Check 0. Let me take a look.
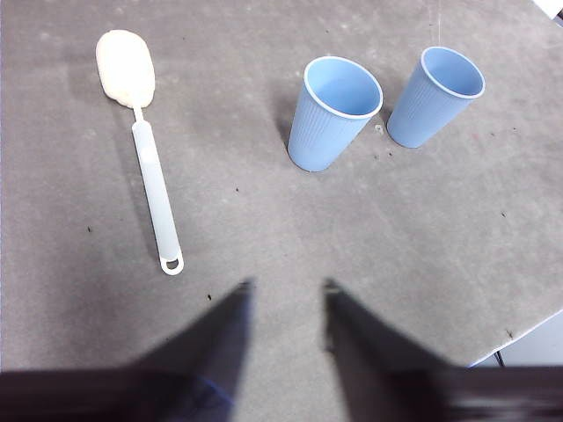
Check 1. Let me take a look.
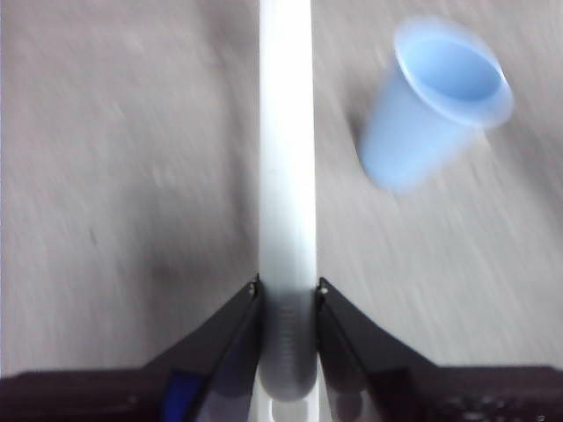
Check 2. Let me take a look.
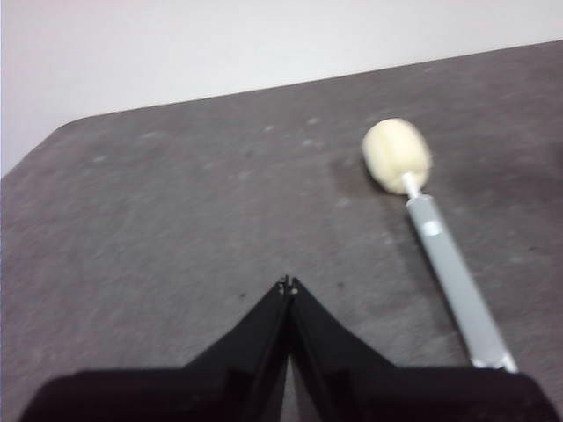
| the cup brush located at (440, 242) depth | 286 mm. |
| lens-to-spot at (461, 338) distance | 243 mm. |
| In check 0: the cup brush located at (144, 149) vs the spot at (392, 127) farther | The spot at (392, 127). |
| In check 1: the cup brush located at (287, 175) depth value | 116 mm. |
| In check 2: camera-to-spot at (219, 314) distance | 284 mm. |
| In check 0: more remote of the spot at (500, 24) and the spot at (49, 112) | The spot at (500, 24). |
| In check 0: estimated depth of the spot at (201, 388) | 79 mm. |
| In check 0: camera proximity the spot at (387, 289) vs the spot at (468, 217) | The spot at (387, 289). |
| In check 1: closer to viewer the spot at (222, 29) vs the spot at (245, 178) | The spot at (245, 178). |
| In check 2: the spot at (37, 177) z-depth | 534 mm. |
